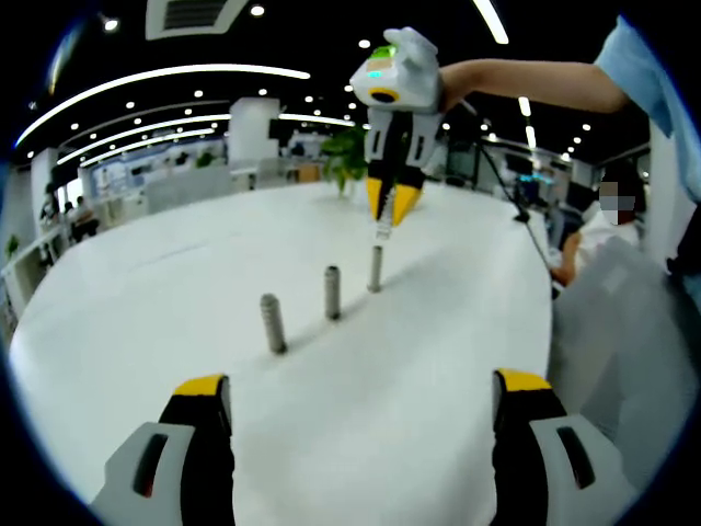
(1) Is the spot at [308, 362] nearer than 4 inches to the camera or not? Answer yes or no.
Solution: no
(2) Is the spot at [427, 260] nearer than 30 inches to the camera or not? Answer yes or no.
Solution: yes
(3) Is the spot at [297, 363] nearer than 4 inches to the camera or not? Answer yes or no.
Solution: no
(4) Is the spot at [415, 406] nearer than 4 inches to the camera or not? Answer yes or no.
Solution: no
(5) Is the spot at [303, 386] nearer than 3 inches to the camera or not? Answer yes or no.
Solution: no
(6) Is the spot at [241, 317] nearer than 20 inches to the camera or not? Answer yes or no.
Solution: yes
